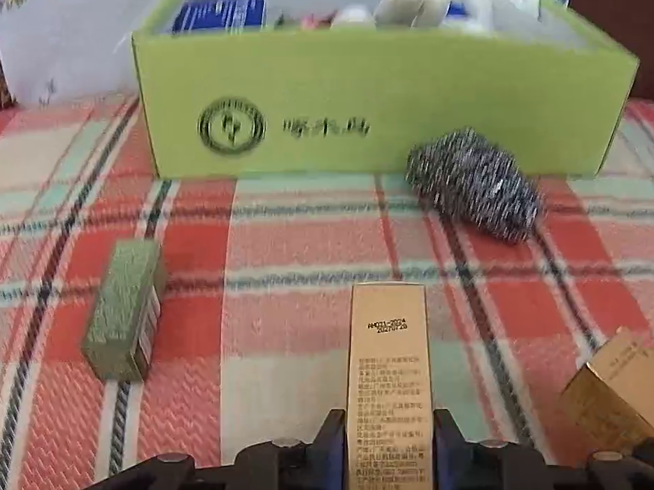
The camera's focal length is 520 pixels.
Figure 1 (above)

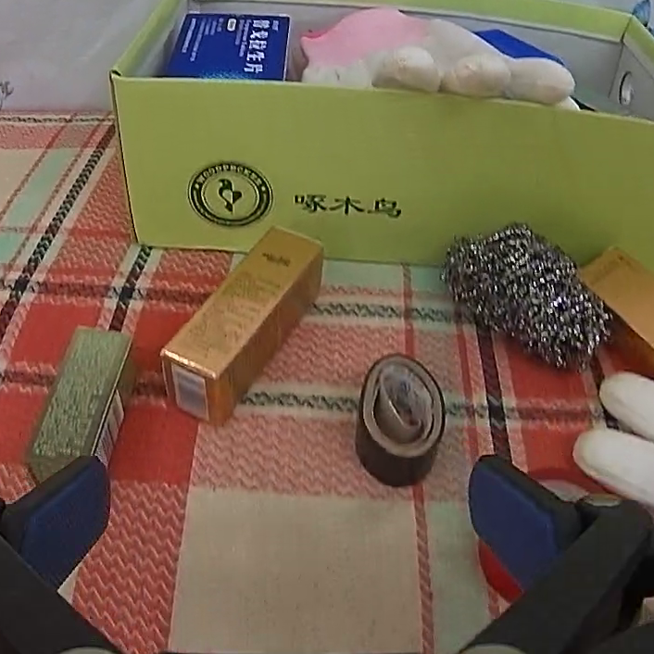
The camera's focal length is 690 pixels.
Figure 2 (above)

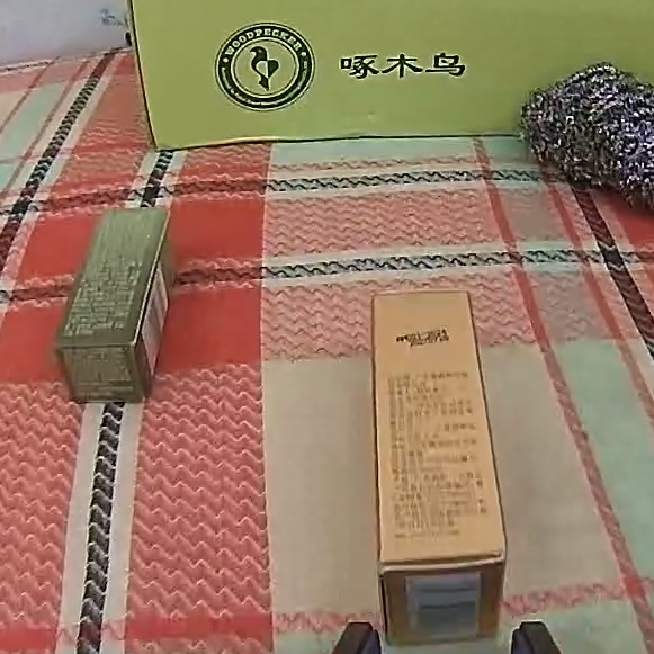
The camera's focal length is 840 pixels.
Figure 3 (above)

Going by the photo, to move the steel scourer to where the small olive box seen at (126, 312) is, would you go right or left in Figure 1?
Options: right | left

left

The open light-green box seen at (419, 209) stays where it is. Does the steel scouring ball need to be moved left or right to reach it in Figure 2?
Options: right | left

left

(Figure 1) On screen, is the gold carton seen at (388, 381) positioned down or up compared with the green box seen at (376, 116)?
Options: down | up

down

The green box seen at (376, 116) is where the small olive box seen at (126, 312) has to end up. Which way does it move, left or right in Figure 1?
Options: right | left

right

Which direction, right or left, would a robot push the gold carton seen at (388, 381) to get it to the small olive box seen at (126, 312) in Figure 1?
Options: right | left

left

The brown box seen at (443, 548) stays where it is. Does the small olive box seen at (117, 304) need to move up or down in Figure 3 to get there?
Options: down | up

down

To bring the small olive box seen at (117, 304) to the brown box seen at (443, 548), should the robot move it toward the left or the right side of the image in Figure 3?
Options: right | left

right

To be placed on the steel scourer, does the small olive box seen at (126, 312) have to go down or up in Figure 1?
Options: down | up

up

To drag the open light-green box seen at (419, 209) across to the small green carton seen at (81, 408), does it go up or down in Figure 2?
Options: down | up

down

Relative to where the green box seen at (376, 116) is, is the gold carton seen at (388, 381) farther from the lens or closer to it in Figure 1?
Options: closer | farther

closer

